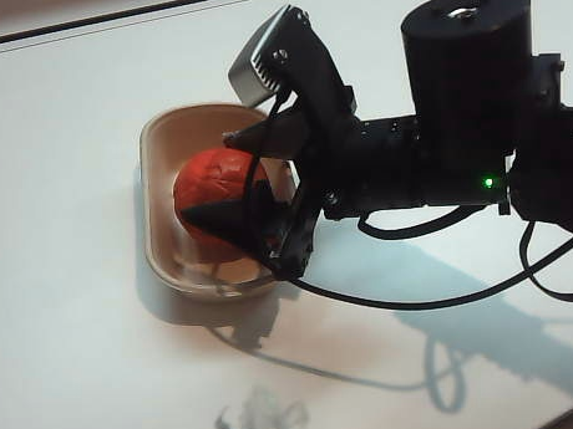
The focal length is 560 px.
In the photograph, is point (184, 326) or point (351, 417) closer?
point (351, 417)

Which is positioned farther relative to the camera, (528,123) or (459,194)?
(459,194)

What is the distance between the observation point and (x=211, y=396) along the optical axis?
371 mm

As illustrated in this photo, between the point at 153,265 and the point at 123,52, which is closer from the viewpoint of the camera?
the point at 153,265

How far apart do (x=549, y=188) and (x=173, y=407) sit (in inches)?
10.27

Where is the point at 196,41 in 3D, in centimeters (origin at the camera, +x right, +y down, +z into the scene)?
(-9.8, -18.8, 62.3)

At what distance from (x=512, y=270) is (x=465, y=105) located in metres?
0.213

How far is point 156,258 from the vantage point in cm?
38.5

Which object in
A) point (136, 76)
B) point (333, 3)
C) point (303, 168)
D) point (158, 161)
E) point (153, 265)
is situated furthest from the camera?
point (333, 3)

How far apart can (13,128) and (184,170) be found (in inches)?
8.68

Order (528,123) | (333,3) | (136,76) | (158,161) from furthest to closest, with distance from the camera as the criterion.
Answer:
(333,3), (136,76), (158,161), (528,123)

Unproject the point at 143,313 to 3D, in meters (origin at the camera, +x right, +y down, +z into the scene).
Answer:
(-0.103, 0.072, 0.408)

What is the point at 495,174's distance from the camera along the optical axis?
30.3 centimetres

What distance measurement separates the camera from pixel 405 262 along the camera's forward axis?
0.447m

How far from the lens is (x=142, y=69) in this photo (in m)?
0.588

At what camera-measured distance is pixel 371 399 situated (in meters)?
0.374

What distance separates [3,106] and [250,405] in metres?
0.376

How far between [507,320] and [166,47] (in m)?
0.436

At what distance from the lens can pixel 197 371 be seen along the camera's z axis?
0.382m

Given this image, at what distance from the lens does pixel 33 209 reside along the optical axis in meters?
0.464

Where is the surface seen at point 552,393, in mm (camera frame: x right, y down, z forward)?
(182, 123, 383)

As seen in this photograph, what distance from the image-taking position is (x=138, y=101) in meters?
0.556

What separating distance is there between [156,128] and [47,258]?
132 mm
